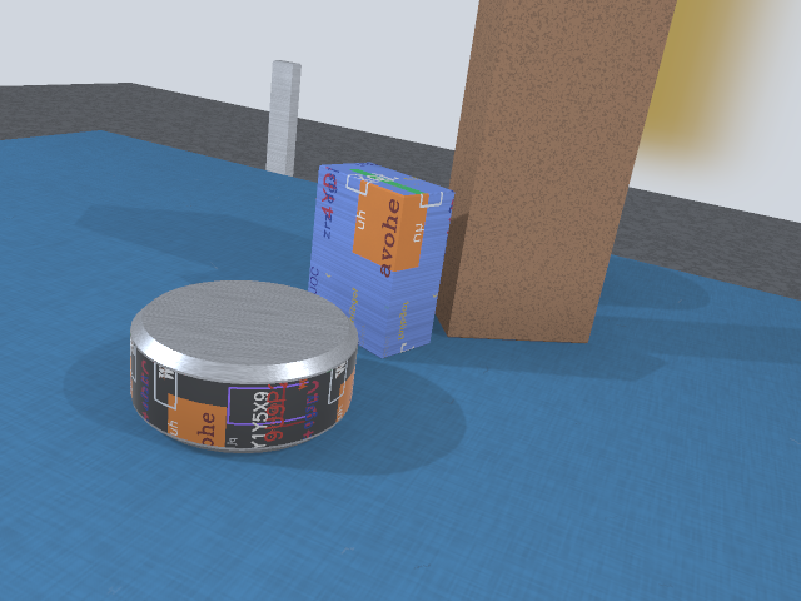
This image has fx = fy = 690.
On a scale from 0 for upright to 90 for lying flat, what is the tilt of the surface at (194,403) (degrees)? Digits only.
0
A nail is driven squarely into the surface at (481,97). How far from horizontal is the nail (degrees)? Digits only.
0
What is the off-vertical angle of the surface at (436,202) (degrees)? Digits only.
0
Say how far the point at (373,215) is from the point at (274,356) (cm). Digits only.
10
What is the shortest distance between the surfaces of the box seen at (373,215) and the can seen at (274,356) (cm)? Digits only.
3
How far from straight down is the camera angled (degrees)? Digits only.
68
